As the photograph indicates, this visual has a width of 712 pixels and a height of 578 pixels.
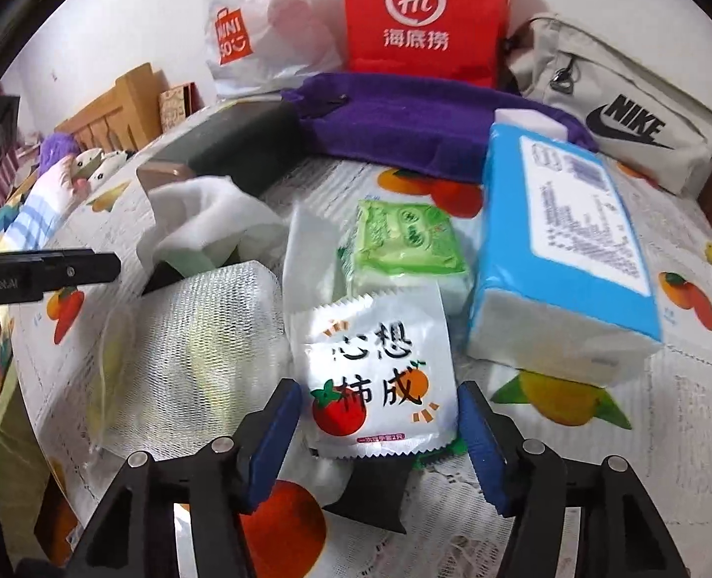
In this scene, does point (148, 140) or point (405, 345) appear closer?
point (405, 345)

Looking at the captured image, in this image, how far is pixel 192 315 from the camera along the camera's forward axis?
0.119 meters

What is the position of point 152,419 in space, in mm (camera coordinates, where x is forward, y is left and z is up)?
(106, 94, -57)

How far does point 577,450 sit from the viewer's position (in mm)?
100

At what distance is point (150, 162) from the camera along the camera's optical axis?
0.178 metres

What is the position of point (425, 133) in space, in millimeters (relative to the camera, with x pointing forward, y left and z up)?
(209, -51, 120)

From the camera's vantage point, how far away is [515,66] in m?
0.303

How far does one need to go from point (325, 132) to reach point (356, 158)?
36mm

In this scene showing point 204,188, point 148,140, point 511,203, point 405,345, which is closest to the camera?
point 405,345

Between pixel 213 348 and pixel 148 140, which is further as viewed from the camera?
pixel 148 140

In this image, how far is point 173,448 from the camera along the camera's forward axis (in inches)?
3.97

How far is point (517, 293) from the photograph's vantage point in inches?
3.70

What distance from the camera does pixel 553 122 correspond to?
8.59 inches

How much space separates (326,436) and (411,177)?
0.659ft

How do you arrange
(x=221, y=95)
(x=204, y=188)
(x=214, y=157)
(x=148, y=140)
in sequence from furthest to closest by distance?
(x=148, y=140)
(x=221, y=95)
(x=214, y=157)
(x=204, y=188)

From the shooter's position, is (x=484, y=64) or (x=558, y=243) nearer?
(x=558, y=243)

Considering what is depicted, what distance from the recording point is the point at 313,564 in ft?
0.279

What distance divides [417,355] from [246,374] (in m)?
0.066

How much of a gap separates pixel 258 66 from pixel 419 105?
0.880ft

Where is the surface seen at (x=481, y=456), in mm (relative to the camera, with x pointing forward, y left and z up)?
(74, -36, -49)

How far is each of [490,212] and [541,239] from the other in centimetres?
2.6

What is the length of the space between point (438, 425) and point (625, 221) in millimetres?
144

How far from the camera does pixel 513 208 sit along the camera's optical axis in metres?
0.117
